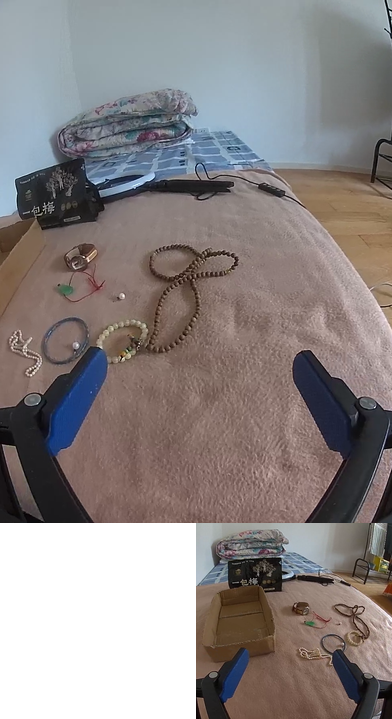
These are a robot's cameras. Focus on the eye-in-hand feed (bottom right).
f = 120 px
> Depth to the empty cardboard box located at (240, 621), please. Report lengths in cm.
It's 35.9 centimeters away.
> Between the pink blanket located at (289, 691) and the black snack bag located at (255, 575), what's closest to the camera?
The pink blanket.
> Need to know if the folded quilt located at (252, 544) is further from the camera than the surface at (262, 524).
no
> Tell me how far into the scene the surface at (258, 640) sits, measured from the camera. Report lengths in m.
That's 0.233 meters.
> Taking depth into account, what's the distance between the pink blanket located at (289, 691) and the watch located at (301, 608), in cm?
Somewhere around 29.1 centimeters.
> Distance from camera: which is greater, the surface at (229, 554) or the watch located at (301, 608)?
I think the surface at (229, 554).
